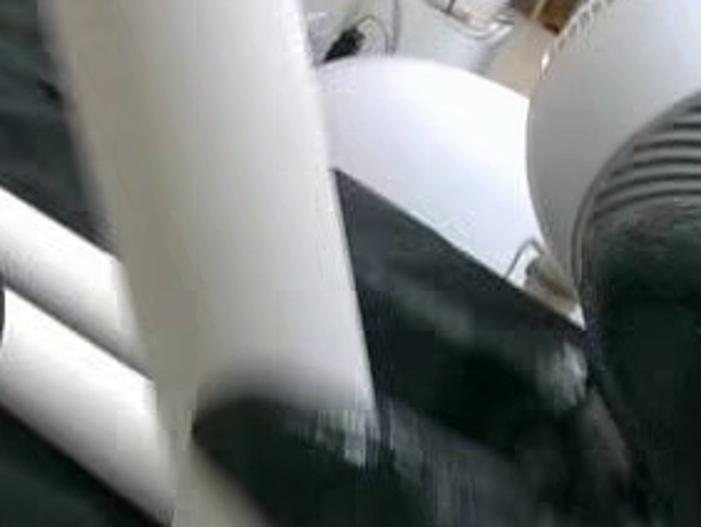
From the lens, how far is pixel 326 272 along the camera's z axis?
142 mm

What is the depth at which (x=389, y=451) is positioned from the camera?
5.64 inches

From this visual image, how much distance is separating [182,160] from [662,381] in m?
0.064

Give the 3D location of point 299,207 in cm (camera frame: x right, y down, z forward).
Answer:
(-0.7, -0.8, 13.8)

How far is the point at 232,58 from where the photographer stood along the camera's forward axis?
5.03 inches

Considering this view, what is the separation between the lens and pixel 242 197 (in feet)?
0.438

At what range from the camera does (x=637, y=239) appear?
0.104m

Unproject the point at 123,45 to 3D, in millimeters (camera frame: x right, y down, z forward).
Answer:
(-29, -27, 125)

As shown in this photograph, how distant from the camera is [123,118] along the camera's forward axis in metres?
0.130

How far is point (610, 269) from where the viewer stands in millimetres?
106

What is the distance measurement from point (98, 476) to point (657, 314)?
291mm

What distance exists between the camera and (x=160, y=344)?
0.463 ft

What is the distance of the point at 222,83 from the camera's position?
0.421ft

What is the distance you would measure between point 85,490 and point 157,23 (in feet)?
0.859

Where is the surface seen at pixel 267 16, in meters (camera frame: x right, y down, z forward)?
(-0.011, -0.032, 0.129)
